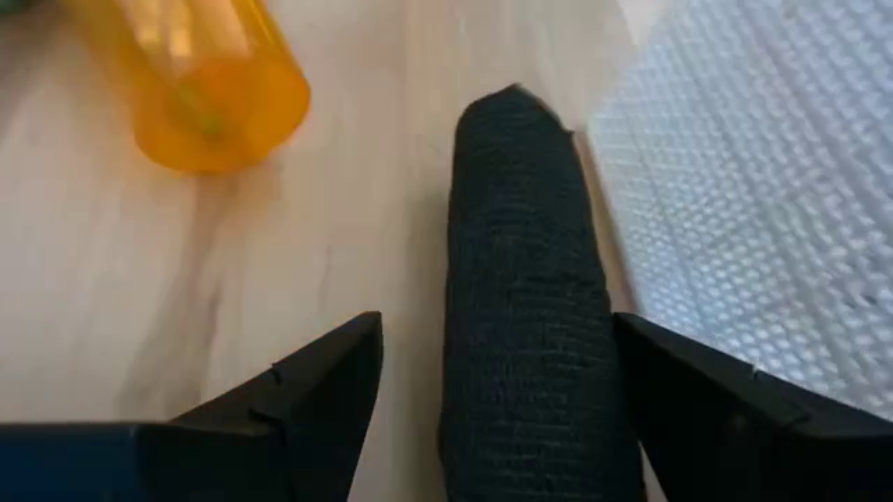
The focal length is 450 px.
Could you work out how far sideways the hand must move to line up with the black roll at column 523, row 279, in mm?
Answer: 5 millimeters right
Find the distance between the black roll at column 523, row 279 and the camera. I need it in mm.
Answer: 91 millimeters
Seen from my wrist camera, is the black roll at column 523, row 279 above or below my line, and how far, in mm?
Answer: 19 millimeters up
